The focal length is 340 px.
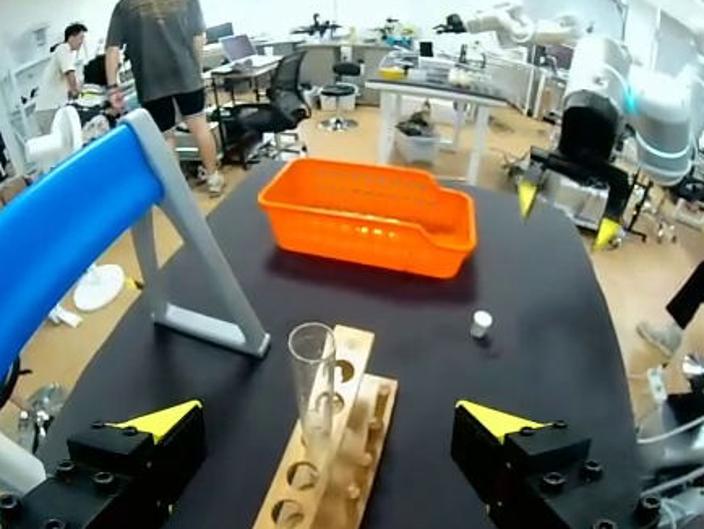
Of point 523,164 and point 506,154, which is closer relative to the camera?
point 523,164

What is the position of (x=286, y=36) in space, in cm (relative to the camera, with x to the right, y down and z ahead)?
(-90.0, -341.5, 425.0)

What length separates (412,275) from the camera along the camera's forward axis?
47.5 centimetres

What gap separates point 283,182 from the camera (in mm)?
515

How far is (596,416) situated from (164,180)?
0.506 metres

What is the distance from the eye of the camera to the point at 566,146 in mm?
338

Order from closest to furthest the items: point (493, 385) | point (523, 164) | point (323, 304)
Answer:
point (493, 385) < point (323, 304) < point (523, 164)

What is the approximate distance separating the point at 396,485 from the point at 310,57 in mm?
4114

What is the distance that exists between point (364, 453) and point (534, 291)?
0.340 metres

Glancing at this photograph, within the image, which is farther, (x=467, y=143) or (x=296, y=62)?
(x=467, y=143)

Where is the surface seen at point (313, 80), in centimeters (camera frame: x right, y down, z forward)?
(-40.8, -216.6, 361.3)

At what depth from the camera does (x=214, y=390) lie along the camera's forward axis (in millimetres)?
333

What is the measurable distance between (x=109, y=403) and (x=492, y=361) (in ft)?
1.480

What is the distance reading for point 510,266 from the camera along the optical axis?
493 mm

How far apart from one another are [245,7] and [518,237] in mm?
5760

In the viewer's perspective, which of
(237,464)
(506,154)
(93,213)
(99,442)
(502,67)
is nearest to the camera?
(99,442)

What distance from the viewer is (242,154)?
247.7 cm

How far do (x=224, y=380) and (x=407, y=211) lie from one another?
0.376 m

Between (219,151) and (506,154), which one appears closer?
(219,151)

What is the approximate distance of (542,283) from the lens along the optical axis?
46.9 cm

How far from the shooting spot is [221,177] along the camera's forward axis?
2.122 metres

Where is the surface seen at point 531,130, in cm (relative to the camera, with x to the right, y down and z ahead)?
(216.9, -161.6, 352.0)

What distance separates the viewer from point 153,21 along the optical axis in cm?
113.4
